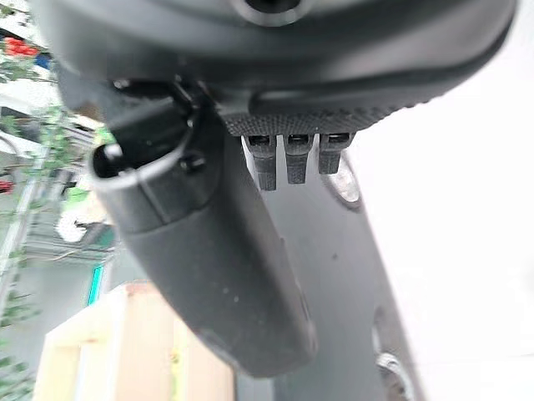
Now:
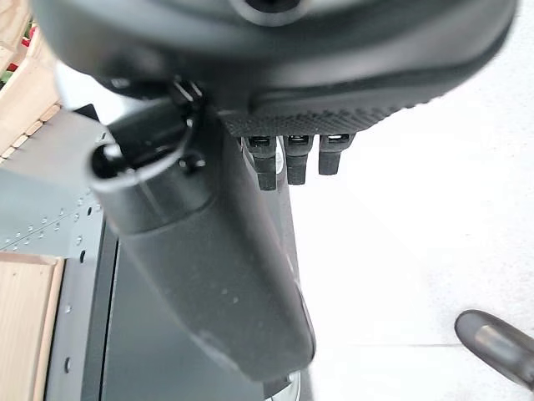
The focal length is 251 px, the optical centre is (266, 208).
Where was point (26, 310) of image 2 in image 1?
hidden
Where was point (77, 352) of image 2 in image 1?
hidden
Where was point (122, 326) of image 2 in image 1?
hidden
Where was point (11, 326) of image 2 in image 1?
hidden
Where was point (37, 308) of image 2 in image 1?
hidden
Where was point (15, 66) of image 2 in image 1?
hidden
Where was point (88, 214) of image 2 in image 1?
hidden
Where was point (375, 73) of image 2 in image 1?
on the gripper
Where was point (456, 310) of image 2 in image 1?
out of view
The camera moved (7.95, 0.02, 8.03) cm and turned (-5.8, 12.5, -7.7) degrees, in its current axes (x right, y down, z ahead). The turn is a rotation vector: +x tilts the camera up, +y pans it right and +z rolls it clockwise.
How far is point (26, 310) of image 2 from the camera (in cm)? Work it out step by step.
Same point in image 1: hidden, so can't triangulate
Estimated depth: about 23.1 cm
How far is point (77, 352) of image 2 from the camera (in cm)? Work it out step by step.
Same point in image 1: hidden, so can't triangulate
Estimated depth: about 22.0 cm
